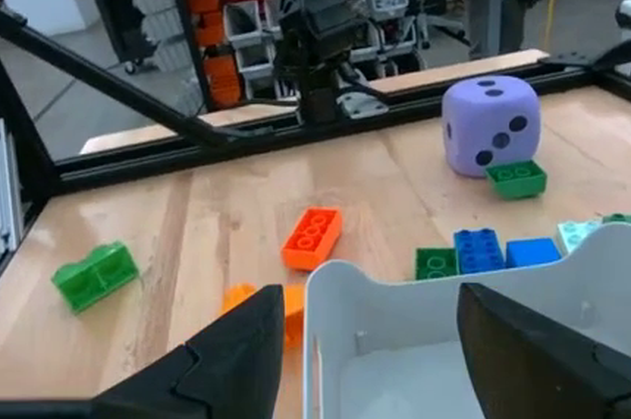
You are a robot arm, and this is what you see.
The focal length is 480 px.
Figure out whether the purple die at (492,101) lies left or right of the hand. right
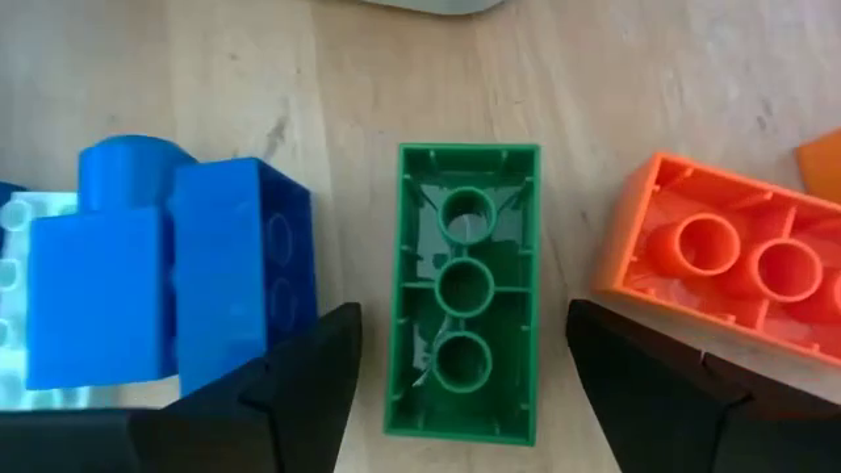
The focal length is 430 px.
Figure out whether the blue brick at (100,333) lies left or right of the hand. left
